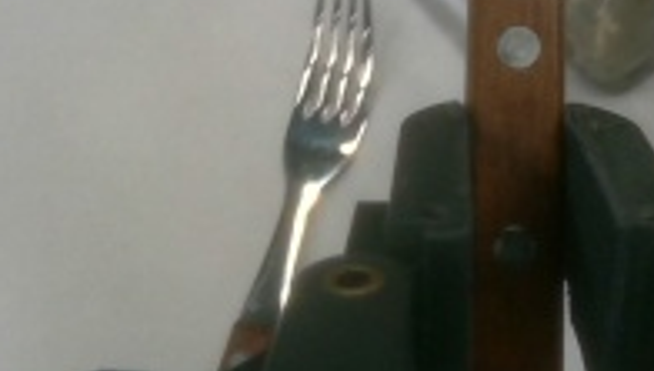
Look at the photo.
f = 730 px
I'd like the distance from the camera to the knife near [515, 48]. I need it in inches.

The camera is separated from the knife near [515, 48] by 3.3 in.

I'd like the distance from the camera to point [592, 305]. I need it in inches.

The camera is separated from point [592, 305] by 2.9 in.

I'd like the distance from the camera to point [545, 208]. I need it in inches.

The camera is separated from point [545, 208] by 3.3 in.

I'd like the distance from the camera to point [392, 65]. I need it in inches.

The camera is separated from point [392, 65] by 9.2 in.

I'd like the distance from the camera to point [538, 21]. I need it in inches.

The camera is separated from point [538, 21] by 3.2 in.

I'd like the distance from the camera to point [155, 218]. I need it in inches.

The camera is separated from point [155, 218] by 9.3 in.

